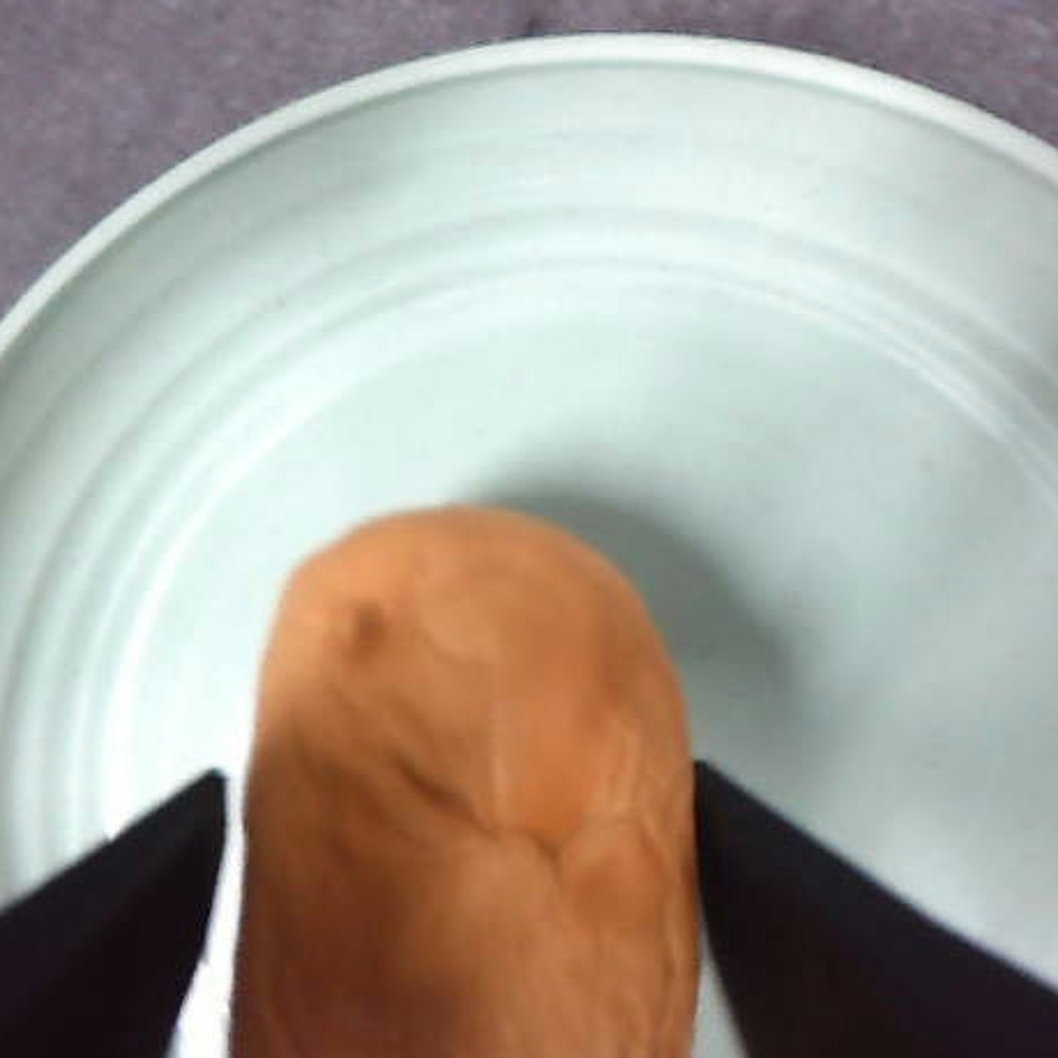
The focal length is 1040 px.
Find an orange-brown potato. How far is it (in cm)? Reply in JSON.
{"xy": [471, 920], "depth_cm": 9.7}
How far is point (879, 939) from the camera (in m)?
0.09
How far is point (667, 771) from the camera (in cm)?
10.9
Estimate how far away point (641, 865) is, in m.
0.10
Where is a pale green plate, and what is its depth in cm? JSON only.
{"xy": [768, 316], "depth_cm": 13.8}
